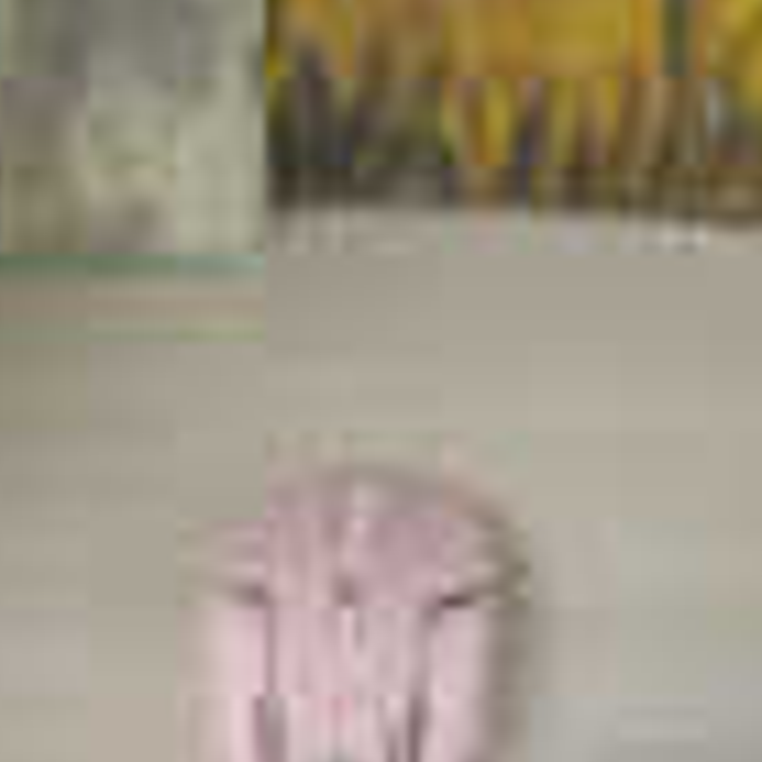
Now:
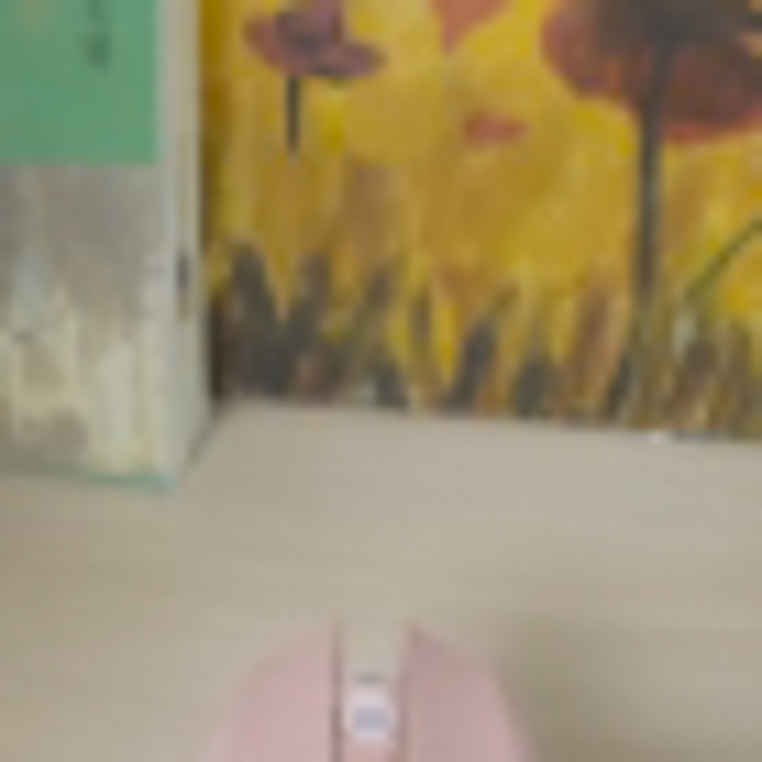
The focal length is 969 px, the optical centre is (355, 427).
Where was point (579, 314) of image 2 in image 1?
[621, 95]
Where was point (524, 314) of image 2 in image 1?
[571, 96]
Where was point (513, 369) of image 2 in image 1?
[564, 150]
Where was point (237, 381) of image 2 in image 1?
[301, 180]
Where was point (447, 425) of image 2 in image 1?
[503, 214]
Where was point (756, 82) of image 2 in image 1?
out of view
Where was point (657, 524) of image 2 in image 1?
[711, 285]
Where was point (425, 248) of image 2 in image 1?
[476, 38]
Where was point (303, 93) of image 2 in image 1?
out of view
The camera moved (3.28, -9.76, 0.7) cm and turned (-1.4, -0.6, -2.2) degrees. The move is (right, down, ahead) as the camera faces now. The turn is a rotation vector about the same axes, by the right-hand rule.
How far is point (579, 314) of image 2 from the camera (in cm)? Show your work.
Same point in image 1: (621, 95)
Lens distortion: too large to triangulate
Estimated depth ≈ 36.1 cm
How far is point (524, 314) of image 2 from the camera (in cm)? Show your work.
Same point in image 1: (571, 96)
Lens distortion: too large to triangulate
Estimated depth ≈ 36.5 cm
